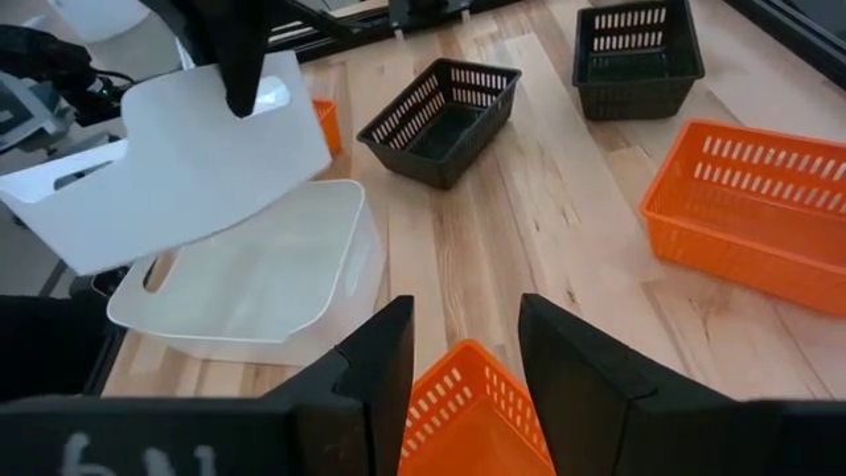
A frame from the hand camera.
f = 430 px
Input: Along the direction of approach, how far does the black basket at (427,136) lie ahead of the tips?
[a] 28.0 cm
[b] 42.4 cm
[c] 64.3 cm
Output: [b] 42.4 cm
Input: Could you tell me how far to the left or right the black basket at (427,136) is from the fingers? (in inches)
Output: Left: 0.5 in.
